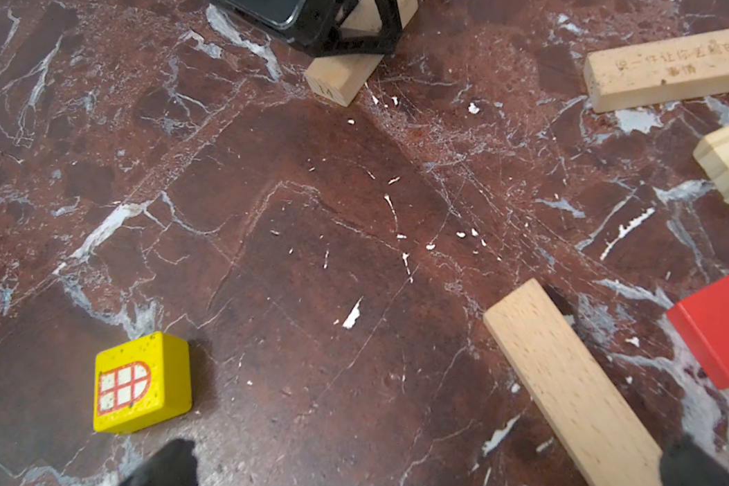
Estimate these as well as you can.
Prompt: Which direction in the camera image, right or left, would you advise sending the gripper so it ends up nearer the yellow cube at column 143, row 377?
Response: Left

Prompt: Once the picture is rotated 180 degrees, which would have the larger top-origin y pixel value, the pale wedge-like block at column 706, row 63 or the yellow cube at column 143, row 377?
Response: The pale wedge-like block

Prompt: In a Ken Burns effect going from the pale wedge-like block at column 706, row 63 to the yellow cube at column 143, row 377, does the view drift right or left?
Response: Left

